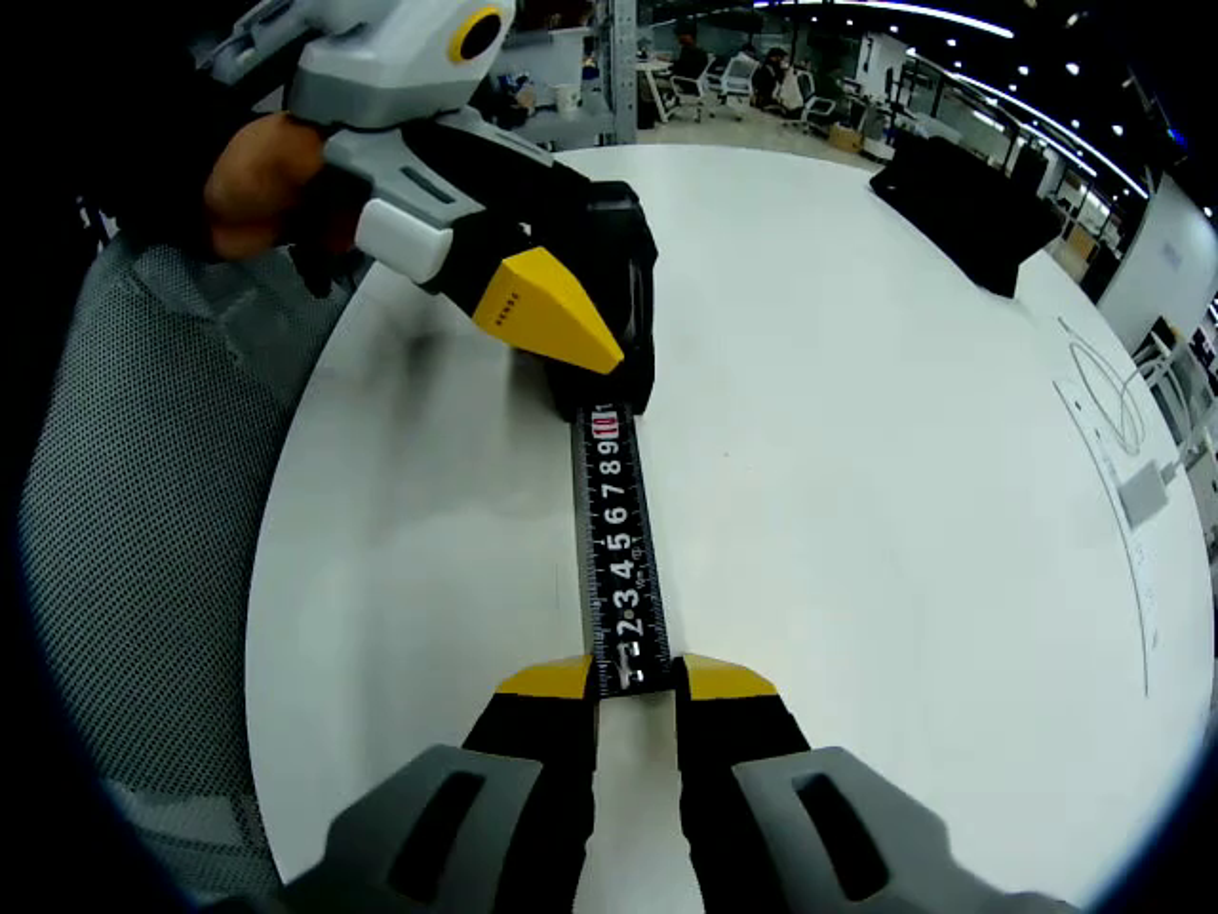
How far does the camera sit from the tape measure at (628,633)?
I'd estimate 0.119 m.
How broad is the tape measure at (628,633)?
Probably around 0.024 m.
